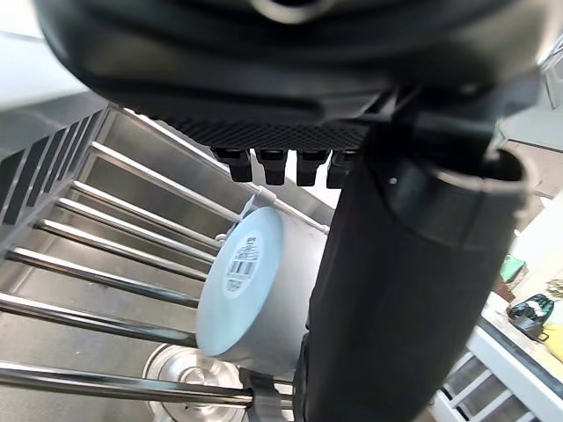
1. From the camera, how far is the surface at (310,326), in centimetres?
7.0 cm.
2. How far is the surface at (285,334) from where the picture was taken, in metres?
0.115 m.
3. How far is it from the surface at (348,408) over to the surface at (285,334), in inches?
2.2 in.
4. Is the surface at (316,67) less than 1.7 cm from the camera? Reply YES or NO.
NO.
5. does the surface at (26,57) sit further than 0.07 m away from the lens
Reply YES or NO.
YES.
